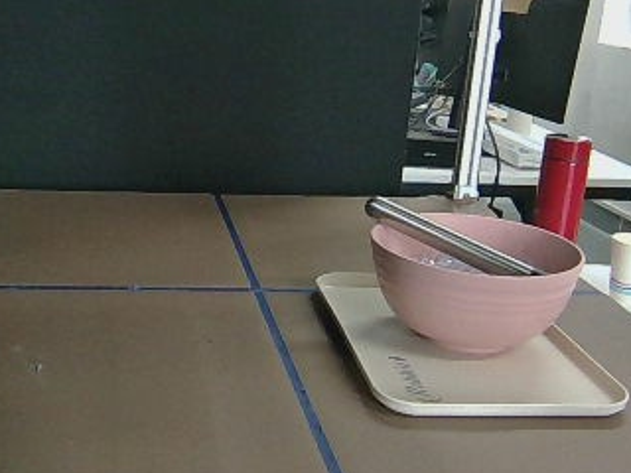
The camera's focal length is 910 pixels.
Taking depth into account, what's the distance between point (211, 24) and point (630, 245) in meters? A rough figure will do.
It's about 0.7 metres.
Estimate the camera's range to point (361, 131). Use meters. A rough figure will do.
Roughly 1.4 metres from the viewpoint.
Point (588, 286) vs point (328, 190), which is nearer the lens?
It looks like point (588, 286) is nearer.
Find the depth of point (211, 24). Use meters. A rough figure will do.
Roughly 1.3 metres.
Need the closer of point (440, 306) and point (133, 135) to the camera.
Point (440, 306) is the nearer one.
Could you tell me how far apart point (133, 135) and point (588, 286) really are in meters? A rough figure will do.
Estimated: 0.7 metres.
